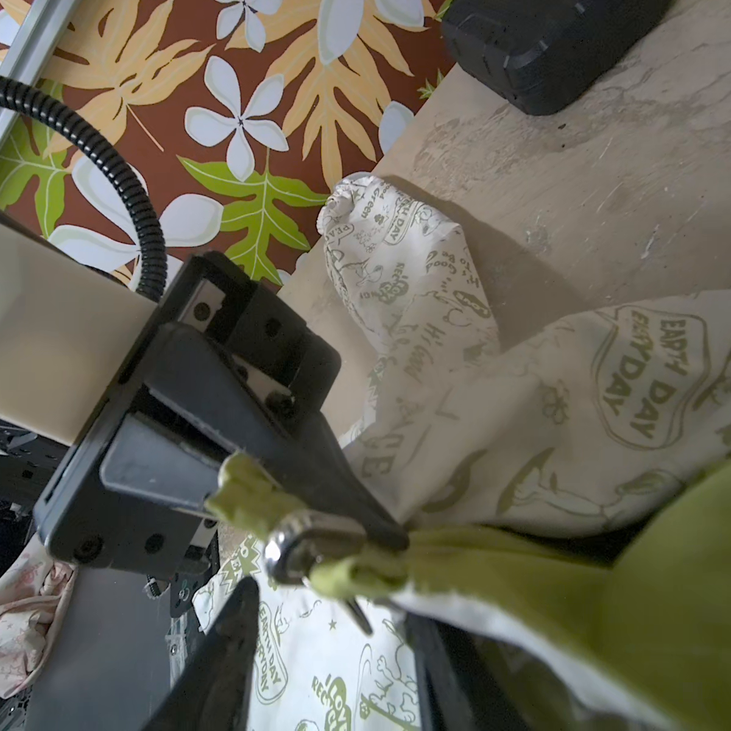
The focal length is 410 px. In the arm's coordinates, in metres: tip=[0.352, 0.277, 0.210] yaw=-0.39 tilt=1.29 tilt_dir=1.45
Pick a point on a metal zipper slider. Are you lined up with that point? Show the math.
Metal zipper slider: at (303, 546)
Spot straight below the gripper: (597, 680)
Error right in the picture ≈ 0.015 m, ignoring height (the point only appears left of the landing spot because of the viewpoint)
Error up in the picture ≈ 0.001 m
Picture right, in the arm's axes = (cos(yaw), sin(yaw)) = (cos(-0.39), sin(-0.39)) = (0.925, -0.380)
Picture up, in the arm's axes = (-sin(yaw), cos(yaw)) = (0.380, 0.925)
Move = error right · picture right + error up · picture up = 0.015 · (0.925, -0.380) + 0.001 · (0.380, 0.925) = (0.014, -0.005) m
Goal = tip + move = (0.352, 0.277) + (0.014, -0.005) = (0.366, 0.272) m
Length of the move = √(0.014² + (-0.005)²) = 0.015 m
Lined up (within 0.02 m)? 0.015 < 0.02, so yes
